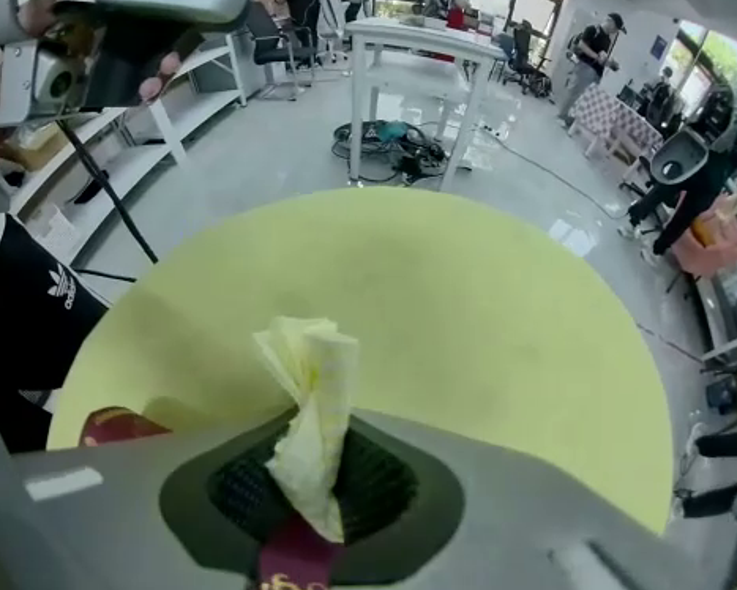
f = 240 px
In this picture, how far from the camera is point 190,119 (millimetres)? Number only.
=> 1184
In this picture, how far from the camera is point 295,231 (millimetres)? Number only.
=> 183
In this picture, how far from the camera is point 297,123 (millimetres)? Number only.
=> 1529
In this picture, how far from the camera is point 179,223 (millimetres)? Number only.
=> 1014
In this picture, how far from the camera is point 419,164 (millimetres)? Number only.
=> 1286
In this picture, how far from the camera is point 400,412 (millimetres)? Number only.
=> 134
